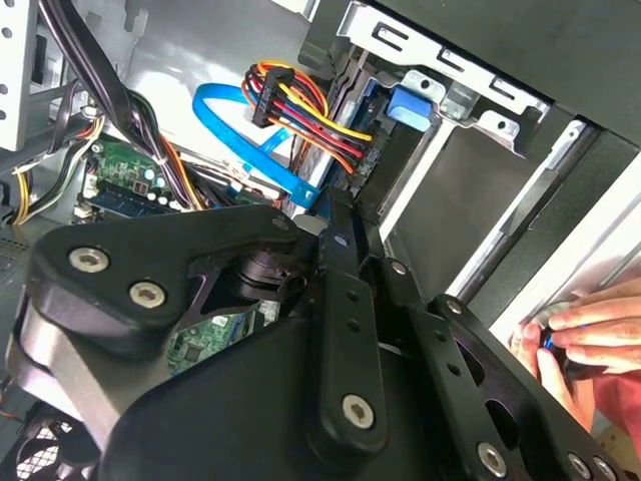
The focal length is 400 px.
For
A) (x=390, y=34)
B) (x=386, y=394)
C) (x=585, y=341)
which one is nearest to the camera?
(x=386, y=394)

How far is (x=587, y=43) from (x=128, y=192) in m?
0.307

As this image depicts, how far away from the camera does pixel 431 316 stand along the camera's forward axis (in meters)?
0.101

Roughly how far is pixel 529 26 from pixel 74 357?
15.4 cm

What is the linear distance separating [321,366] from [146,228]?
0.046m

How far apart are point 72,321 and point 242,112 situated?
268 mm

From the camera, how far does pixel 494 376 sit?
3.95 inches

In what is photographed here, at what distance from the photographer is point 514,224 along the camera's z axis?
6.62 inches

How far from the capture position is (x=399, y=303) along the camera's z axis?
0.107 m

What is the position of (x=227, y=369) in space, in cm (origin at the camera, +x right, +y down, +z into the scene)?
(-1.5, 2.2, 6.8)

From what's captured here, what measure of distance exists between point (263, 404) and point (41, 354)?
0.133 feet

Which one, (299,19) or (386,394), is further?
(299,19)

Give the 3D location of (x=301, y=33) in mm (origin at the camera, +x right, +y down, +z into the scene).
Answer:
(-12, -147, 282)

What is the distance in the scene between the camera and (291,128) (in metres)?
0.167

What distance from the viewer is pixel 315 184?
0.180 metres

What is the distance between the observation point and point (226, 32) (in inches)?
11.05

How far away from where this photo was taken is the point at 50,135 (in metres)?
0.235

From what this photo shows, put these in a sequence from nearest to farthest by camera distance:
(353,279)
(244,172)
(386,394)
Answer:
1. (386,394)
2. (353,279)
3. (244,172)

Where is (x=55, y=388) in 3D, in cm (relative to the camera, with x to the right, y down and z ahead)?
(-4.8, 2.7, 7.2)

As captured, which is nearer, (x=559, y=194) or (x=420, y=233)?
(x=559, y=194)

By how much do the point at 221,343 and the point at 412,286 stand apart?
1.051ft

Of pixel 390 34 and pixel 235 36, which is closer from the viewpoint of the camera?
pixel 390 34

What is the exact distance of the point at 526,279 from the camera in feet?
0.573
